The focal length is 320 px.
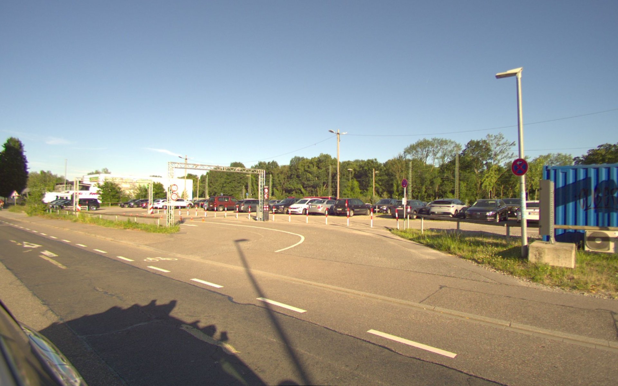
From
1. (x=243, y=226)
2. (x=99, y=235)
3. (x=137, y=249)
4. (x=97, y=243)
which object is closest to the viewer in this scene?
(x=137, y=249)

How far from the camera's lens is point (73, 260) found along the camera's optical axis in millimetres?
8495

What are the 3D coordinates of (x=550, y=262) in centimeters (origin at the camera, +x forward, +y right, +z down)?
(684, 525, 146)

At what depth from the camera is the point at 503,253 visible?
825cm

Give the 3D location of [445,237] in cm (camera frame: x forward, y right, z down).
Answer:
(1169, 513, 163)

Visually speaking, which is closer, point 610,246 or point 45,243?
point 610,246

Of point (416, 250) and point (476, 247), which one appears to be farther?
point (416, 250)

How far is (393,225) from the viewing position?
1982cm

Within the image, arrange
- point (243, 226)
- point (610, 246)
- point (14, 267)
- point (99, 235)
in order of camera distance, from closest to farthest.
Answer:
point (14, 267) < point (610, 246) < point (99, 235) < point (243, 226)

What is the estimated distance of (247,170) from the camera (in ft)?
70.2

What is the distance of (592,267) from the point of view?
662 centimetres

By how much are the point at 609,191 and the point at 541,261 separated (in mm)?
3390

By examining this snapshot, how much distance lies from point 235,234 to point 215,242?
245 cm

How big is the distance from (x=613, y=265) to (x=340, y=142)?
27271 millimetres

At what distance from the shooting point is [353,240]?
12.6 meters

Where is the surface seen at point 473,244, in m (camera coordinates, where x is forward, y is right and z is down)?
(9.85, 5.20, 1.57)

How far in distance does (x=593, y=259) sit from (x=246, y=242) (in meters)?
10.5

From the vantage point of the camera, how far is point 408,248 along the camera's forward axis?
1076cm

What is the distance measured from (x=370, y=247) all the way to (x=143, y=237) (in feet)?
33.3

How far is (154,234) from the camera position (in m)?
15.7

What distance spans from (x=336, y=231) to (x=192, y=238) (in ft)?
22.3

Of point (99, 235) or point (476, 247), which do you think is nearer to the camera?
point (476, 247)

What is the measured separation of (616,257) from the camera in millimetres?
7684
